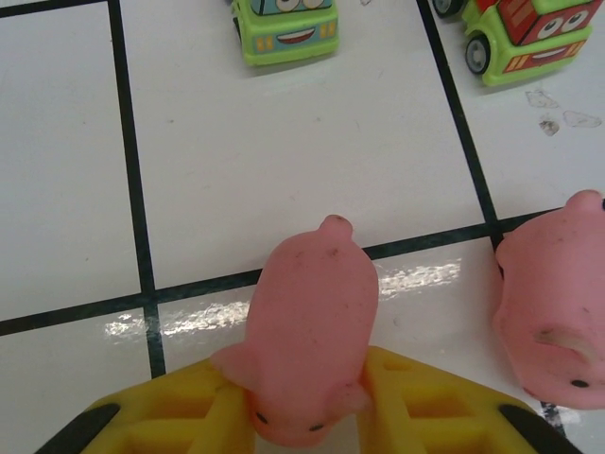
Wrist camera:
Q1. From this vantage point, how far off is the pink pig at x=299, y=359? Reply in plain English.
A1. From where the picture was taken, the pink pig at x=299, y=359 is about 2.9 inches away.

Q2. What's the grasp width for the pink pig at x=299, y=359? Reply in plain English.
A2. A gripper closing on the pink pig at x=299, y=359 needs an opening of about 1.4 inches.

